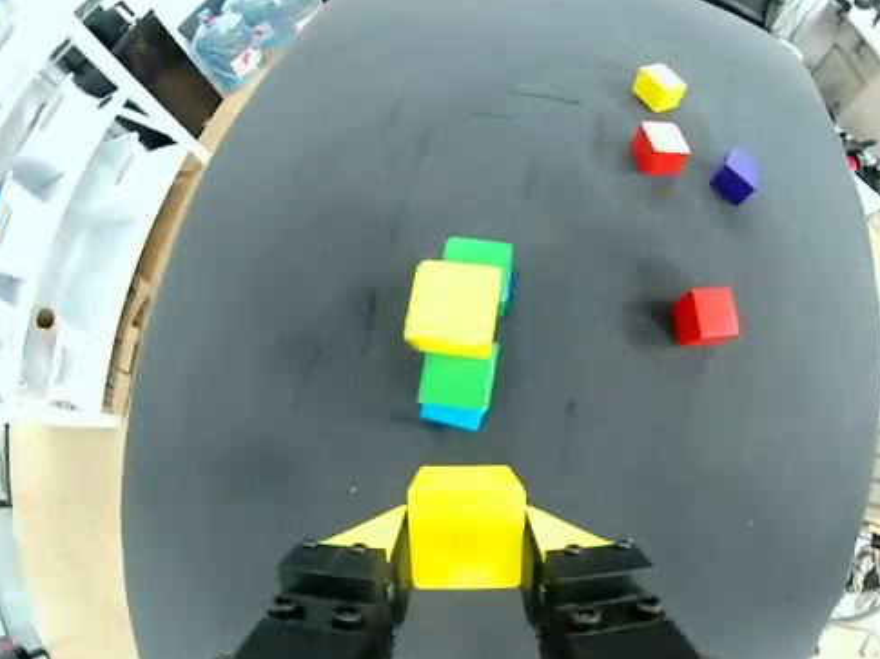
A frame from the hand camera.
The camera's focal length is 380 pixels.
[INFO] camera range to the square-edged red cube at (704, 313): 18.9 cm
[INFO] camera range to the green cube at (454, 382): 16.5 cm
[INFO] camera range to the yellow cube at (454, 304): 14.0 cm
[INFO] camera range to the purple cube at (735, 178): 20.5 cm
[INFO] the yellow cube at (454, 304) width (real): 3.2 cm
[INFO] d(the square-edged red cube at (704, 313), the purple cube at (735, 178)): 12.6 cm
